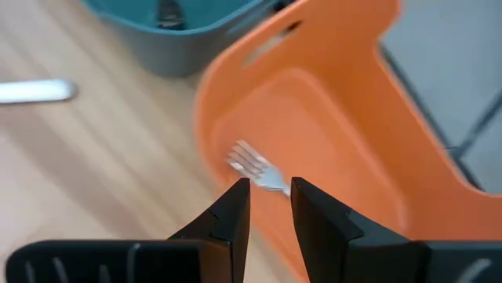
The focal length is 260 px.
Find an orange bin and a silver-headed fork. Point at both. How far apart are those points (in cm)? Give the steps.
Orange bin: at (329, 118), depth ≈ 28.2 cm
Silver-headed fork: at (252, 167), depth ≈ 25.1 cm
Offset across the image ≈ 10.0 cm
Depth offset = 28.2 - 25.1 = 3.1 cm
Straight-line distance = √(offset across the image² + depth offset²) = √(10.0² + 3.1²) = 10.5 cm
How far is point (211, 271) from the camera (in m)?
0.04
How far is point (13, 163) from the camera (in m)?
0.20
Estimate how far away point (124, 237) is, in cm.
21.9
